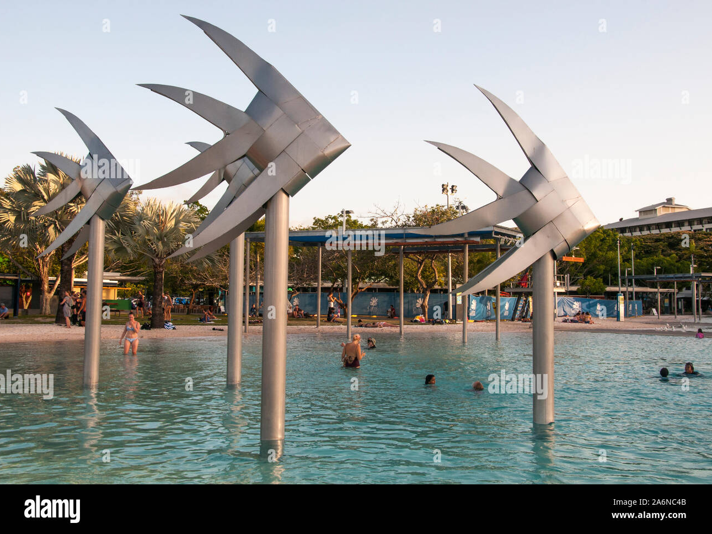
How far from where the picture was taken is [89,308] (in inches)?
463

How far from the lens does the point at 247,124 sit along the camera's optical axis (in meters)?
7.15

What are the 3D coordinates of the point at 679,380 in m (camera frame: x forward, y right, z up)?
(15.44, 8.56, -3.02)

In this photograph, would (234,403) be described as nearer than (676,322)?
Yes

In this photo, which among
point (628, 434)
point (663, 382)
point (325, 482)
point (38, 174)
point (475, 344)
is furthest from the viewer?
point (38, 174)

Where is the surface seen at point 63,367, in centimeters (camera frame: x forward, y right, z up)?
(1578, -794, -273)

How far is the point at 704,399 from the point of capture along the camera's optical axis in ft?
42.1

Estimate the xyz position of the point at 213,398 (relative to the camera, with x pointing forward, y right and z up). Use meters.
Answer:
(11.93, -2.93, -2.69)

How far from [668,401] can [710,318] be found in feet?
197

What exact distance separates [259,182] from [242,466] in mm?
3532

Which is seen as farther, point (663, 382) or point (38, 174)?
point (38, 174)

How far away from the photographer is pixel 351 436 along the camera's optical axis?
9000 millimetres

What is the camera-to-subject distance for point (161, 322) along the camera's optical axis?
30.4 meters

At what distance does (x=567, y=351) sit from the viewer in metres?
23.3

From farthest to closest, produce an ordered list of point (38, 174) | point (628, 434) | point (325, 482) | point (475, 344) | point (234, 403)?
1. point (38, 174)
2. point (475, 344)
3. point (234, 403)
4. point (628, 434)
5. point (325, 482)

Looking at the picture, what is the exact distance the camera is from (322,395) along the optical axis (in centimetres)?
1263

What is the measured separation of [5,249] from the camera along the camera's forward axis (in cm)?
3441

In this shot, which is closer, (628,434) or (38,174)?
(628,434)

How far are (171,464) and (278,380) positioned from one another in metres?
1.74

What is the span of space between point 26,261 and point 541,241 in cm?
4842

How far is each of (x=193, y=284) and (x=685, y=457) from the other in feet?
171

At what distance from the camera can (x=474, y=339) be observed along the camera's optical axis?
1105 inches

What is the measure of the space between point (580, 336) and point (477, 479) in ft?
92.2
